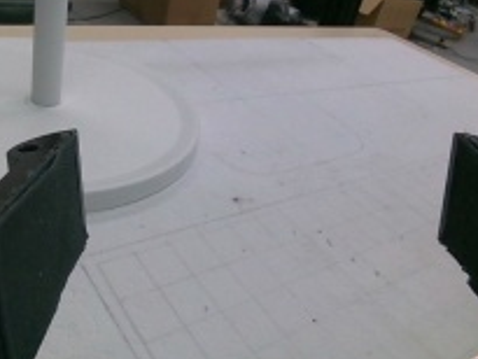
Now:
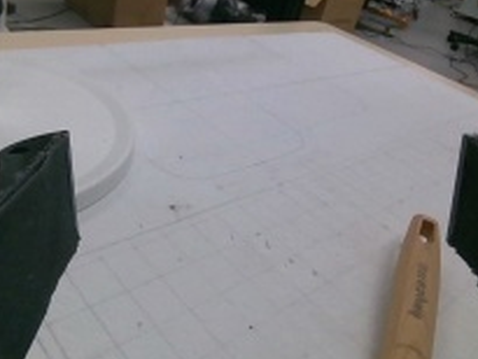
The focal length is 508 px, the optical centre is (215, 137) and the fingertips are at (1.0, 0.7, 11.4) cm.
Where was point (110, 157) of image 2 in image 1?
[176, 147]
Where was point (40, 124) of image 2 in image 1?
[109, 113]
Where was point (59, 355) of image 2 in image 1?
[130, 330]
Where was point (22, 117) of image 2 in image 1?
[92, 105]
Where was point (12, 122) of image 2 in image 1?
[84, 109]
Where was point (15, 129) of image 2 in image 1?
[86, 116]
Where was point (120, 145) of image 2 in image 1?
[185, 137]
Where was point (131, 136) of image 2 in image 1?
[196, 129]
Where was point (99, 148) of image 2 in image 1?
[165, 138]
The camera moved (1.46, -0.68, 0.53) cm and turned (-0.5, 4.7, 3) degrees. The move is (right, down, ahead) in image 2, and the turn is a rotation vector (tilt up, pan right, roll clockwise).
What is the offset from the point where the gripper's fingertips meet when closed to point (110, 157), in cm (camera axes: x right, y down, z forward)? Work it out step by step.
Same point in image 1: (176, 147)
Lens distortion: small
Corrected for the turn = (176, 147) rotated by (0.5, -4.7, -3) degrees = (134, 146)
Disparity in x = 134 - 110 = 24 px
Pixels from centre = 134 - 215 = -81 px
Depth = (focal length × move right - pixels from centre × move ahead) / disparity = (508 × 1.46 - (-81) × 0.53) / 24 = (741.68 - (-42.93)) / 24 = 784.61 / 24 = 32.7 cm
Right of the camera = (x - centre x) × depth / focal length = (110 - 215) × 32.7 / 508 = -6.8 cm
Down from the camera = (y - centre y) × depth / focal length = (157 - 137) × 32.7 / 508 = 1.3 cm
Offset = (right, down, depth) - fingertips = (-6.8, 1.3, 32.7) - (1.0, 0.7, 11.4) = (-7.8, 0.6, 21.3) cm
Between the fingers? no
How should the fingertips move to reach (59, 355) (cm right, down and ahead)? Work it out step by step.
Same point in image 1: (130, 330)
Lens distortion: small
Corrected for the turn = (130, 330) rotated by (0.5, -4.7, -3) degrees = (97, 333)
Disparity in x = 97 - 59 = 38 px
Pixels from centre = 97 - 215 = -118 px
Depth = (focal length × move right - pixels from centre × move ahead) / disparity = (508 × 1.46 - (-118) × 0.53) / 38 = (741.68 - (-62.54)) / 38 = 804.22 / 38 = 21.2 cm
Right of the camera = (x - centre x) × depth / focal length = (59 - 215) × 21.2 / 508 = -6.5 cm
Down from the camera = (y - centre y) × depth / focal length = (355 - 137) × 21.2 / 508 = 9.1 cm
Offset = (right, down, depth) - fingertips = (-6.5, 9.1, 21.2) - (1.0, 0.7, 11.4) = (-7.5, 8.4, 9.8) cm
Between the fingers? no
